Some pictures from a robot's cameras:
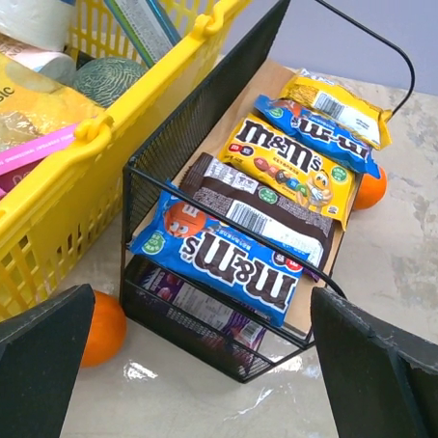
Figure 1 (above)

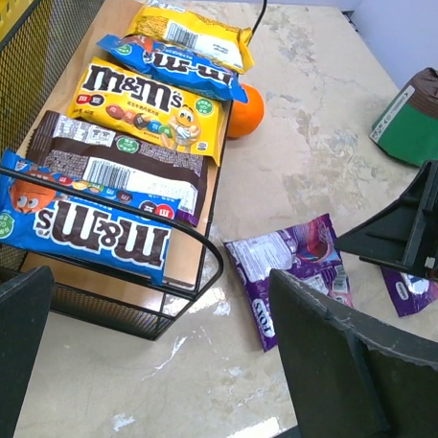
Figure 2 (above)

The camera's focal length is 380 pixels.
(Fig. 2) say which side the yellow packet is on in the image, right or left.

left

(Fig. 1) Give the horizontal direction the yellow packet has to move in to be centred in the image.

left

